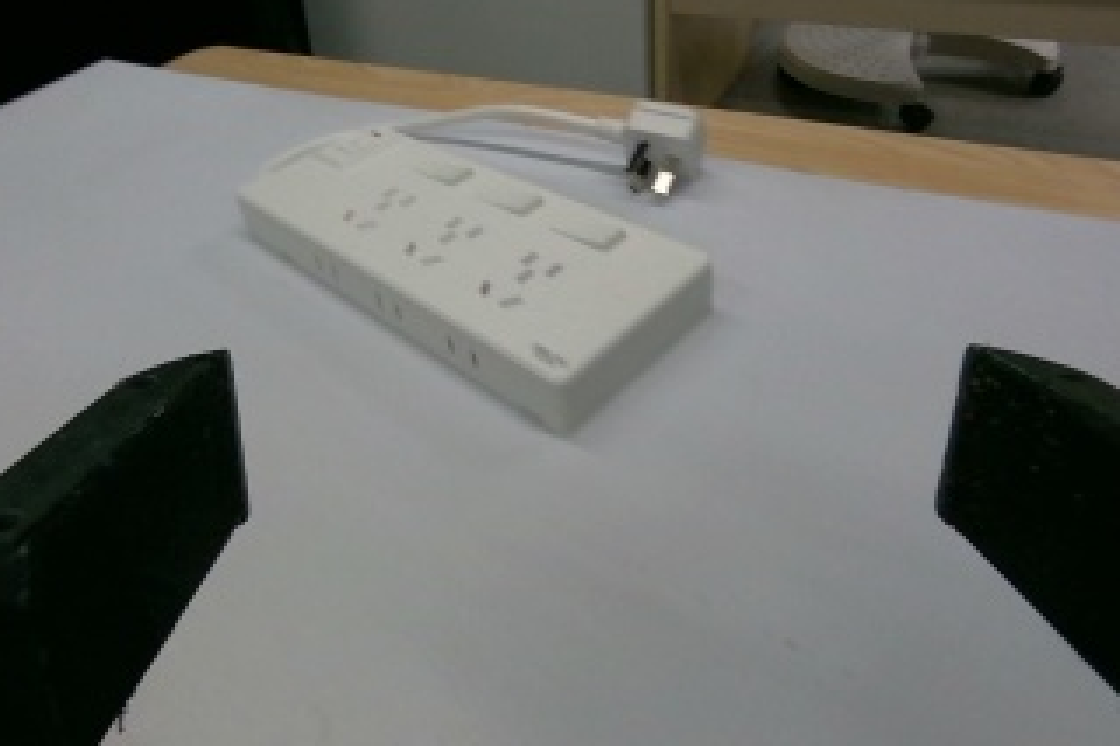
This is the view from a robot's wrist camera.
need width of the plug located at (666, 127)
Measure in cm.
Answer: Probably around 3.2 cm.
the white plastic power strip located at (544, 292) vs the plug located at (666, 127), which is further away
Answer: It would be the plug.
